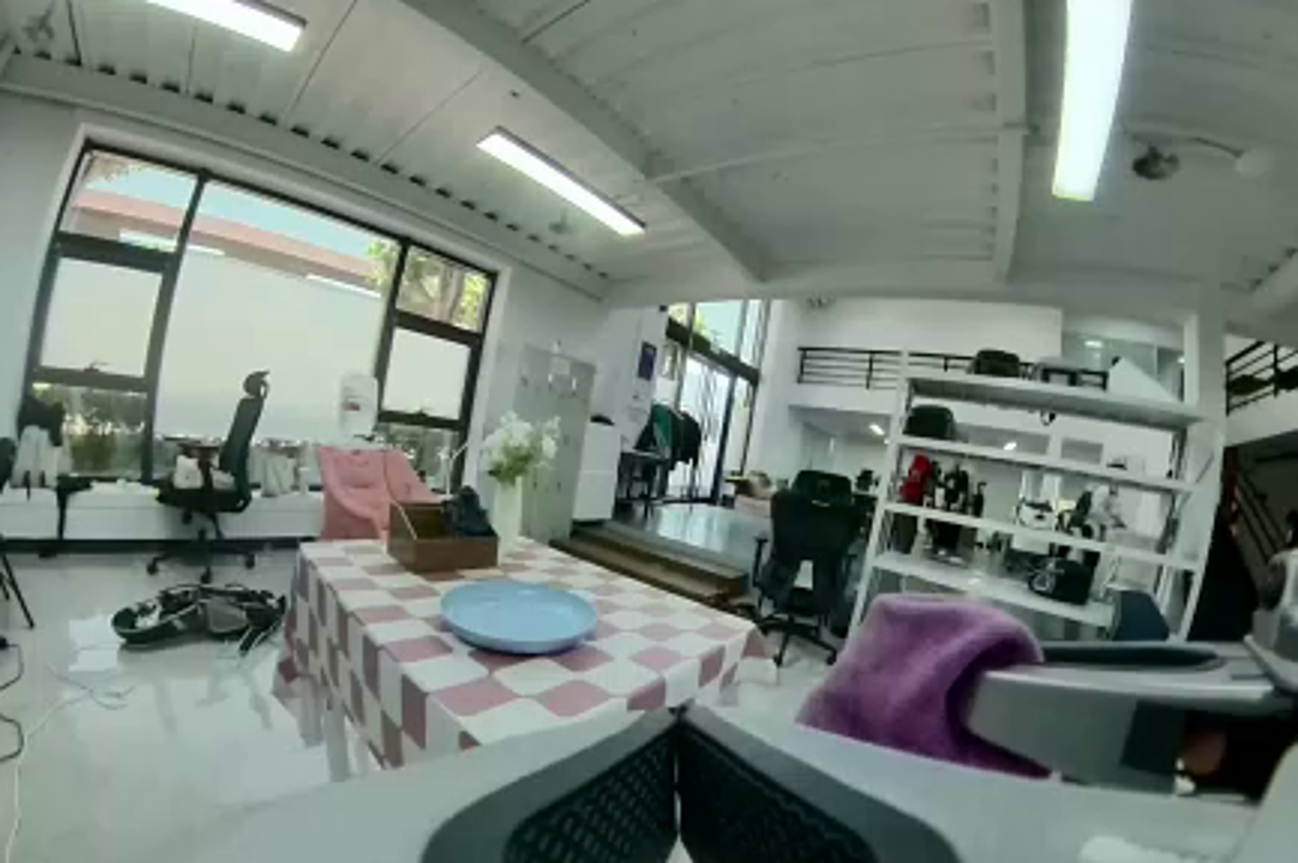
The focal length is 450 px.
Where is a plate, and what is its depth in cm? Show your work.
Position in the image: (517, 612)
Edges: (442, 617), (595, 617)
Span in pixels = 595 − 442 = 153 px
True span ≈ 23.8 cm
Distance = focal length × true span / span in pixels = 450 × 23.8 / 153 = 70.0 cm
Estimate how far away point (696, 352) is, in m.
5.588
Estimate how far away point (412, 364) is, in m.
3.465
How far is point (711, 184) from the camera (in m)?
2.666
